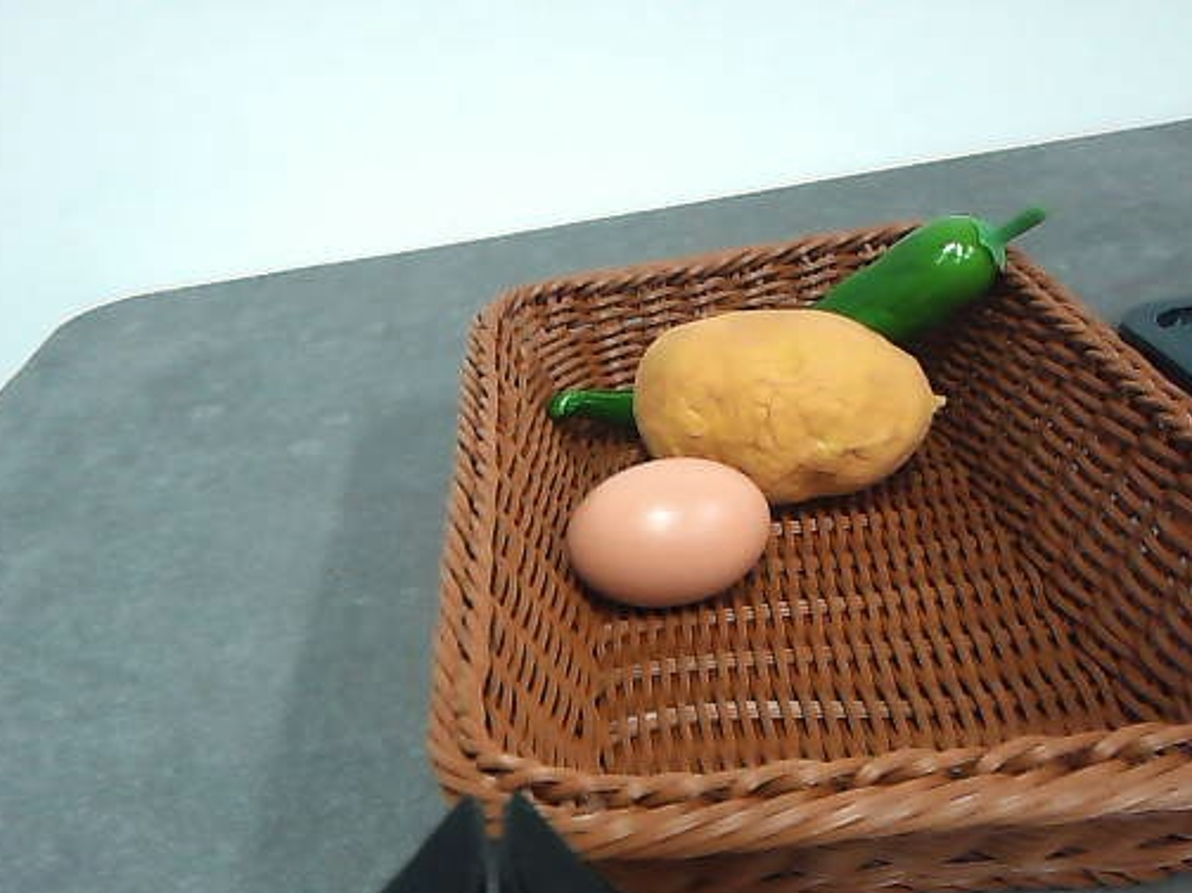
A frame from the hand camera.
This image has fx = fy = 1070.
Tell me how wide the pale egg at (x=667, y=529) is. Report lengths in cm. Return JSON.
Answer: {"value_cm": 6.0}
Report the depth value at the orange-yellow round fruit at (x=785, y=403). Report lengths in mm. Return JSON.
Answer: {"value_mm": 324}
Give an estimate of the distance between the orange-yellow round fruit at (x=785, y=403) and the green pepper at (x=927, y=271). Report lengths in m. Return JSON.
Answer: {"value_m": 0.087}
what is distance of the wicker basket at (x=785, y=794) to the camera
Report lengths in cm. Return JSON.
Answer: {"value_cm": 19.3}
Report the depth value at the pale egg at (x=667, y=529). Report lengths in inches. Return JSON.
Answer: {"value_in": 11.8}
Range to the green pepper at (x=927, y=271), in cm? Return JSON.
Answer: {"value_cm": 36.4}
